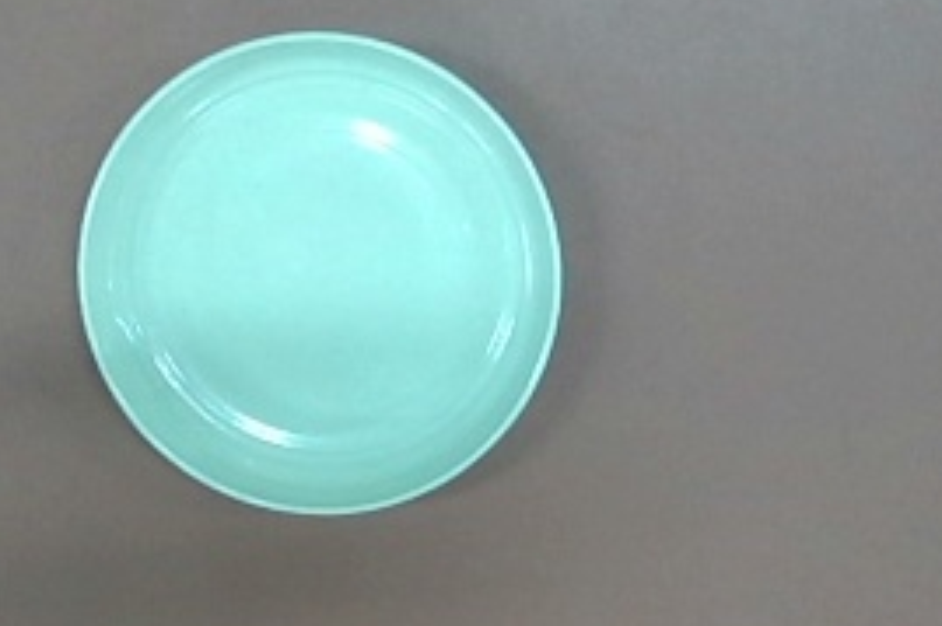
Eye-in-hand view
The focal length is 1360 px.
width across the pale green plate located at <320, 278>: 20 centimeters
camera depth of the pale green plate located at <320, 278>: 57 centimeters
